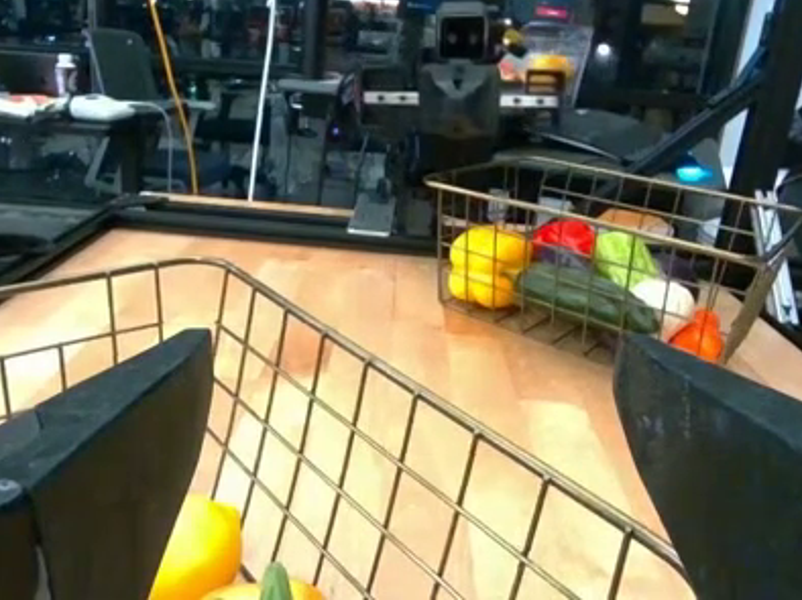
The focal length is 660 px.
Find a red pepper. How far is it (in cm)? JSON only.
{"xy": [568, 234], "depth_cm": 62.2}
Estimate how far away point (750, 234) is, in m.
0.686
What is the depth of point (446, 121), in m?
0.573
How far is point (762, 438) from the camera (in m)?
0.074
